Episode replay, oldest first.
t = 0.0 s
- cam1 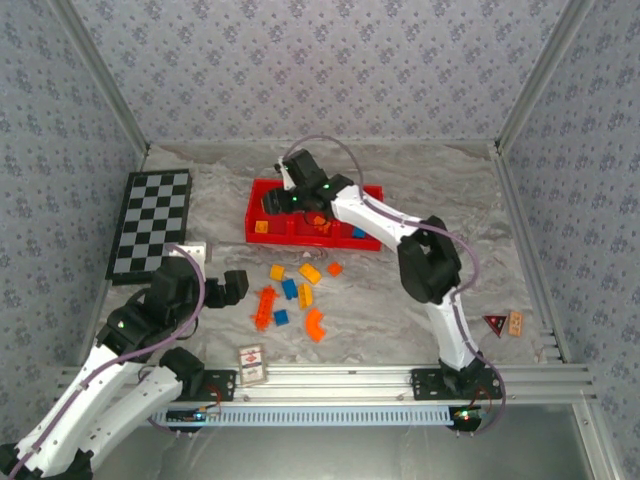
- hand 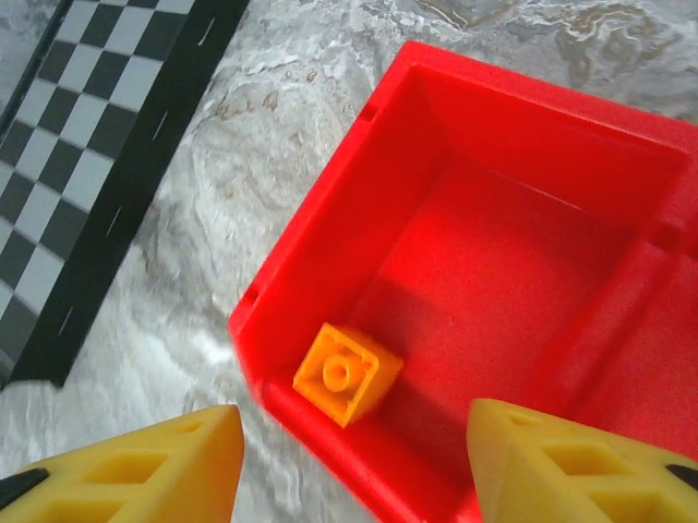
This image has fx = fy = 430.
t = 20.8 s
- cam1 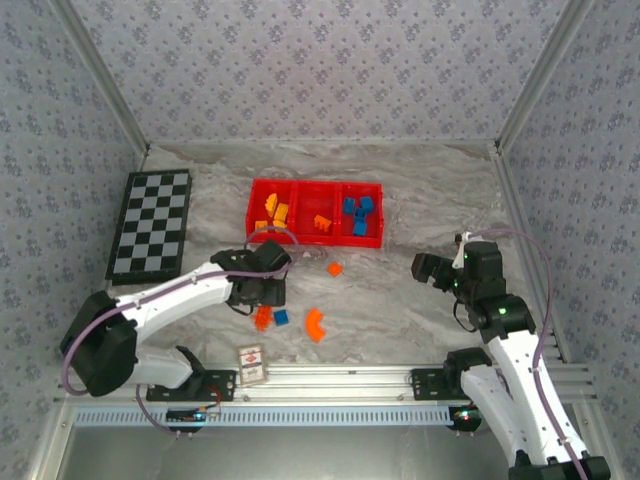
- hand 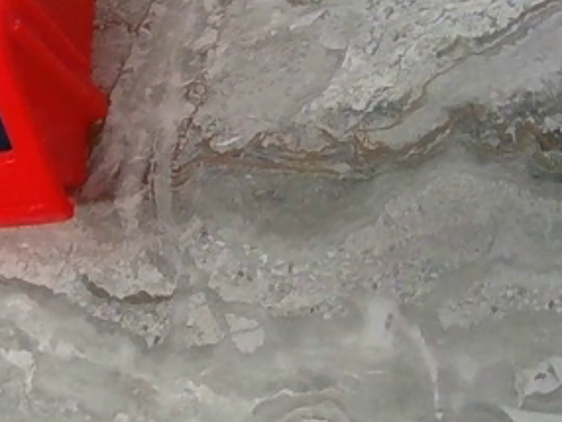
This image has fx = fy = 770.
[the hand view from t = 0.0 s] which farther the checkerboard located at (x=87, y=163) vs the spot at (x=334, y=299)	checkerboard located at (x=87, y=163)
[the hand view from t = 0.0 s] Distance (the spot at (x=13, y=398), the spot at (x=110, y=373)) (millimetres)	115
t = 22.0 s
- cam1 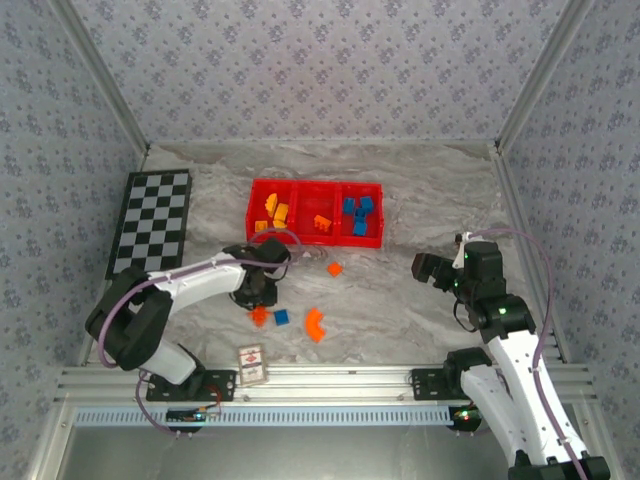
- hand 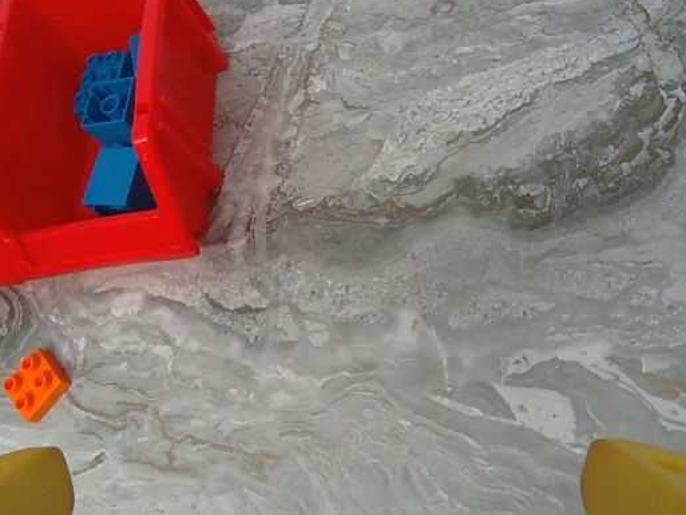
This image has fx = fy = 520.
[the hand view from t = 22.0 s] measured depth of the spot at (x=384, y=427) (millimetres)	243
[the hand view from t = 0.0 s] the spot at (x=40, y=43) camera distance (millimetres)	382
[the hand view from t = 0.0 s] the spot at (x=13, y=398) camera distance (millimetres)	349
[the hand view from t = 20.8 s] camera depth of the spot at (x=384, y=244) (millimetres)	265
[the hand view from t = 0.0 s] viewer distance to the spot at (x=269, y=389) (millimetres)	202
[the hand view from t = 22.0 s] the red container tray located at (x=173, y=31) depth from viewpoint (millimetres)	284
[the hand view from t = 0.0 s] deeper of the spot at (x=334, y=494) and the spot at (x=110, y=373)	spot at (x=110, y=373)
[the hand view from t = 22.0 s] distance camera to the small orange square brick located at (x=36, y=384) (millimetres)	294
